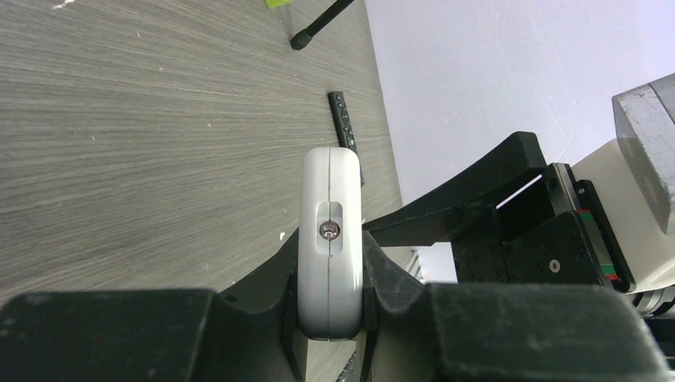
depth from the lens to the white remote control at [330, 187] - 9.3 cm
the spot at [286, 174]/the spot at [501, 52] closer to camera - the spot at [286, 174]
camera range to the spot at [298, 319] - 8.8 cm
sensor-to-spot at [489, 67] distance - 73.9 cm
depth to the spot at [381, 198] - 68.0 cm
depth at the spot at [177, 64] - 26.1 cm
